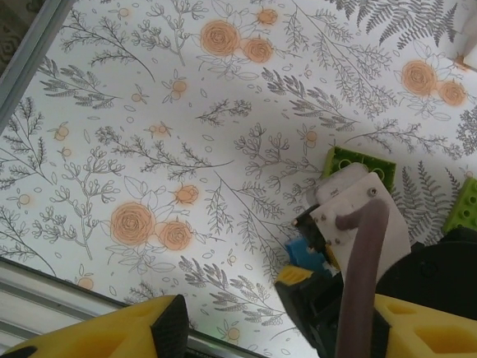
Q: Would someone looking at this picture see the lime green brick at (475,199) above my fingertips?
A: Yes.
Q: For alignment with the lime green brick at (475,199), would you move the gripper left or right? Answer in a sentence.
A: The lime green brick at (475,199) lies to the gripper's right.
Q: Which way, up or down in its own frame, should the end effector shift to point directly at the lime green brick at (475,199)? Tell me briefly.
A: The gripper should go down.
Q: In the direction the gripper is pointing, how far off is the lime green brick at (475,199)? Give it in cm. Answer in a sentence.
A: Depth-wise, along the approach, the lime green brick at (475,199) lies in front of the fingers by 21.9 cm.
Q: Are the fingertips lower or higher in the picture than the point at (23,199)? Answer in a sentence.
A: In the picture, the fingertips appear lower than the point at (23,199).
